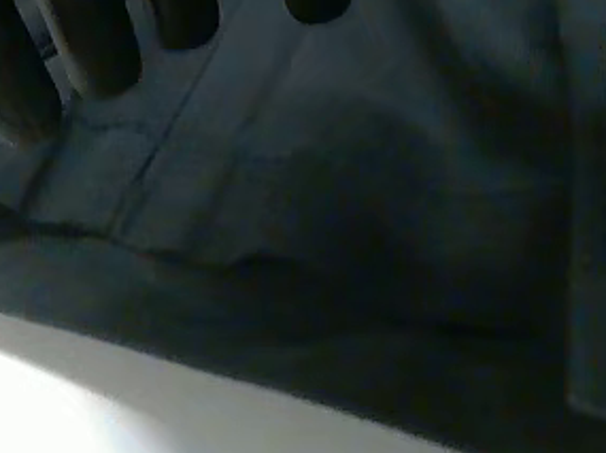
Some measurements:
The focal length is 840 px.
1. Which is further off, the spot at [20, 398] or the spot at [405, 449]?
the spot at [20, 398]
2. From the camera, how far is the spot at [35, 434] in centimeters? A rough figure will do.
36 cm
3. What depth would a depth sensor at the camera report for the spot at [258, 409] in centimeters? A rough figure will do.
34 cm
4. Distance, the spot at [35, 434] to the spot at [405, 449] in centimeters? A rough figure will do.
16 cm
